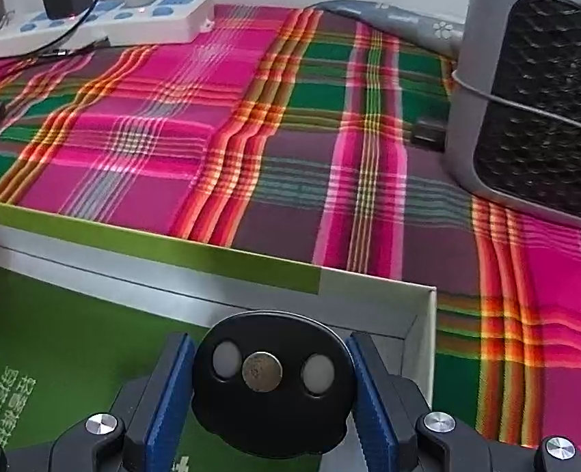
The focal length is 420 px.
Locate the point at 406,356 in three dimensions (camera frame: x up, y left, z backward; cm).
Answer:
(-4.3, -4.2, -14.3)

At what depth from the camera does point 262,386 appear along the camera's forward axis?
3.92 inches

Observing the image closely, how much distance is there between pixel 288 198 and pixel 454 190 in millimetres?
87

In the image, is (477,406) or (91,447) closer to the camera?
(91,447)

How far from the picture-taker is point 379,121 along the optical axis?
0.827ft

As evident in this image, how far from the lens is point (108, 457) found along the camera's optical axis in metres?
0.068

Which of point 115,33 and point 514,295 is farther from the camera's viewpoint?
point 115,33

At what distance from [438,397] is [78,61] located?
1.221 ft

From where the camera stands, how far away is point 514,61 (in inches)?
5.76

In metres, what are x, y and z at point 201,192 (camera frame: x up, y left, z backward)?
(0.022, 0.044, -0.208)

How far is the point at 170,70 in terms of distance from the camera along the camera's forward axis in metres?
0.299

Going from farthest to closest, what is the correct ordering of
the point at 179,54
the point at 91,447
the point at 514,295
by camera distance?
the point at 179,54
the point at 514,295
the point at 91,447

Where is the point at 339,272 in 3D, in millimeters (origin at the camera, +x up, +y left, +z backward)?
(-12, -16, -133)

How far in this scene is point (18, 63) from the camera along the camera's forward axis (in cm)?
33.9

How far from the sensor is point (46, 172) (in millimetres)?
218

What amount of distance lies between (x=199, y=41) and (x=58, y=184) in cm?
19.7

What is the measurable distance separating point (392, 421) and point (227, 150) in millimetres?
175

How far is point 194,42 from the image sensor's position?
0.335 metres

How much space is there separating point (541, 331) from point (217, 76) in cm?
26.5

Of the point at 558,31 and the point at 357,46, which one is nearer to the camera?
the point at 558,31

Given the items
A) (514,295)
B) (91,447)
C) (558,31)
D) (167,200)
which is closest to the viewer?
(91,447)

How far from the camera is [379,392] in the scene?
0.291ft

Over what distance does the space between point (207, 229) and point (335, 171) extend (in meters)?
0.071
